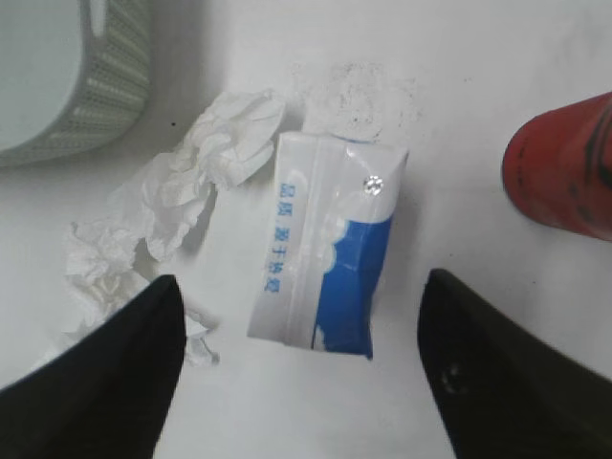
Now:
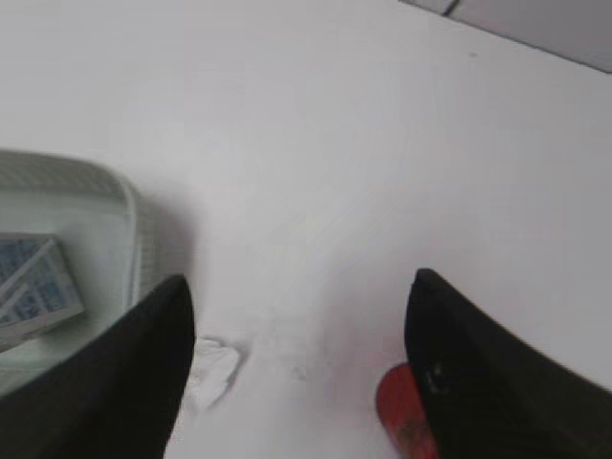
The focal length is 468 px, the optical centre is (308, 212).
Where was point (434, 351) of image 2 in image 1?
on the gripper
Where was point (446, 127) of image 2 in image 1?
out of view
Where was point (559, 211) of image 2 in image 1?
out of view
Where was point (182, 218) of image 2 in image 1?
out of view
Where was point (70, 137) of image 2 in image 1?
out of view
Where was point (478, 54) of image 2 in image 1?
out of view
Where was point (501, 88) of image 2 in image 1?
out of view
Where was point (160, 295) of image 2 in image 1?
on the gripper
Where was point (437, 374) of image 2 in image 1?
on the gripper
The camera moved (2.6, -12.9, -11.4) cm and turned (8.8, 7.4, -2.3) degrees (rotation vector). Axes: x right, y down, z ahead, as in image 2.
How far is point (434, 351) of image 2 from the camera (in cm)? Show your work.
Same point in image 1: it moves with the camera, so can't triangulate
Depth by eye: about 10.2 cm
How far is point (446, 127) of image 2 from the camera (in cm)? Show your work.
Same point in image 1: out of view, so can't triangulate
Depth by eye: about 36.9 cm
